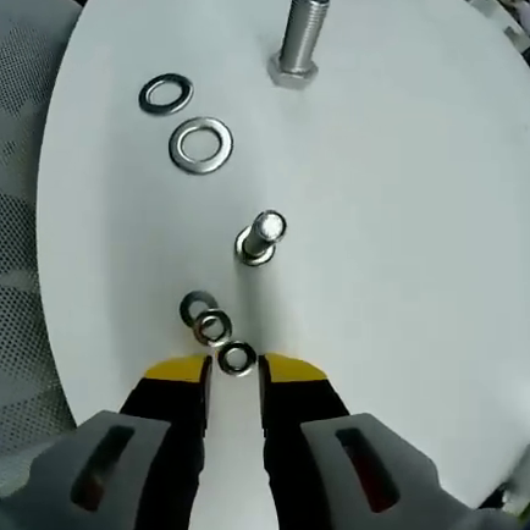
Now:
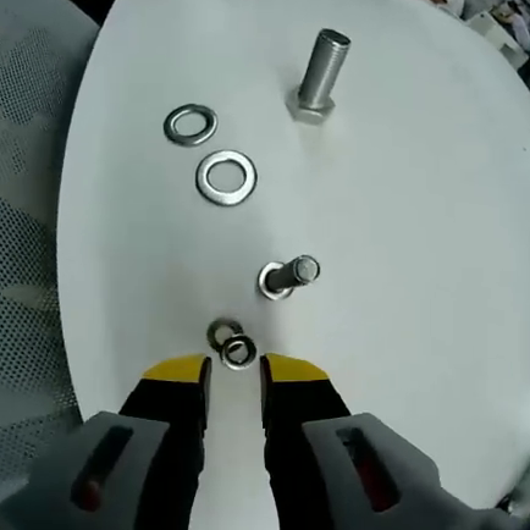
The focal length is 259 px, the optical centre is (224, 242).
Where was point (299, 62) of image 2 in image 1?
[279, 26]
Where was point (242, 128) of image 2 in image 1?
[218, 95]
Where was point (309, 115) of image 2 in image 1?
[290, 79]
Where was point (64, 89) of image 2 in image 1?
[45, 71]
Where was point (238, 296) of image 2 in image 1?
[216, 265]
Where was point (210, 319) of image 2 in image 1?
[185, 292]
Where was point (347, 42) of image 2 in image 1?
[326, 0]
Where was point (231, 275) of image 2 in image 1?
[206, 244]
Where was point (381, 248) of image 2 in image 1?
[368, 216]
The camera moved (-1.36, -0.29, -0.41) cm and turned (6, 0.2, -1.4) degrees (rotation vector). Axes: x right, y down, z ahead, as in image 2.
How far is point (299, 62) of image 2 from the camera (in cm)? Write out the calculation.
In image 1: (279, 26)
Lens distortion: too large to triangulate
Estimated depth ≈ 17.7 cm
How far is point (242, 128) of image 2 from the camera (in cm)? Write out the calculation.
In image 1: (218, 95)
Lens distortion: too large to triangulate
Estimated depth ≈ 16.0 cm
